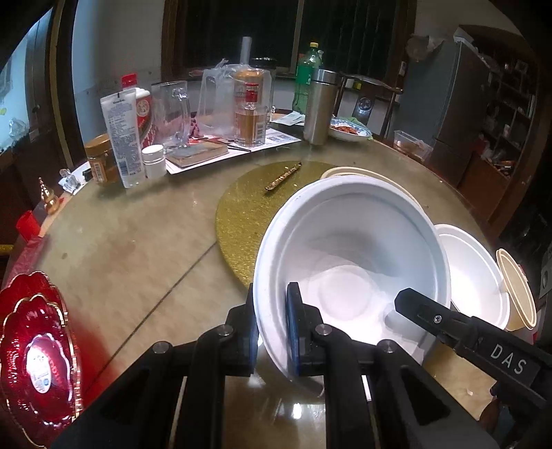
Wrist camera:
From where this photo was taken, how far away is the table at (138, 263) in centimeters? No need to be exact. Write 'none' for anything that's not in the picture.
22 centimeters.
